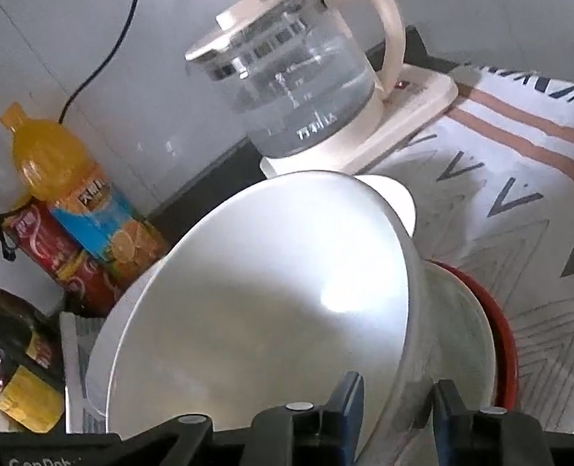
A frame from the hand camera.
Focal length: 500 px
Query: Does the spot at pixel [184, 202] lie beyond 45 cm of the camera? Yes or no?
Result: Yes
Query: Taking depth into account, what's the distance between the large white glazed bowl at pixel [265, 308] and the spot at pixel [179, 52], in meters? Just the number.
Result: 0.463
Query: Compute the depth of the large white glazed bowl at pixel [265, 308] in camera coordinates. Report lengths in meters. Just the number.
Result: 0.211
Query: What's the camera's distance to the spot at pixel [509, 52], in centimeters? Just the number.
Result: 69.5
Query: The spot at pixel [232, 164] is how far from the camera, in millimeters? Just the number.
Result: 639
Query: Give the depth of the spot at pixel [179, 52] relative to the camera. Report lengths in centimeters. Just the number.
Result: 57.6
